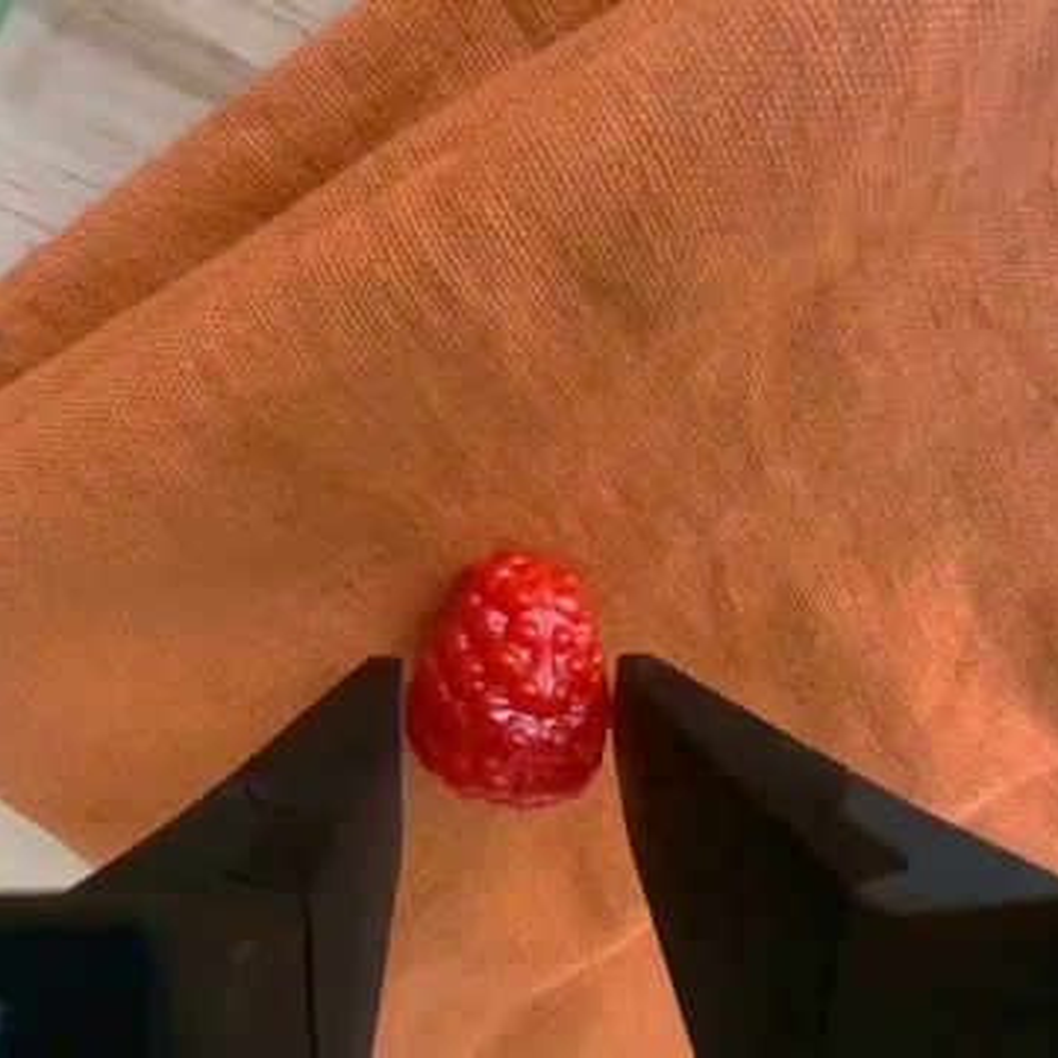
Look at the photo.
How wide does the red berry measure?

2.0 centimetres.

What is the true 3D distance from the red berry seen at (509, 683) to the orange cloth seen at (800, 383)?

4.2 centimetres.

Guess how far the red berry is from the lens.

9.9 centimetres.

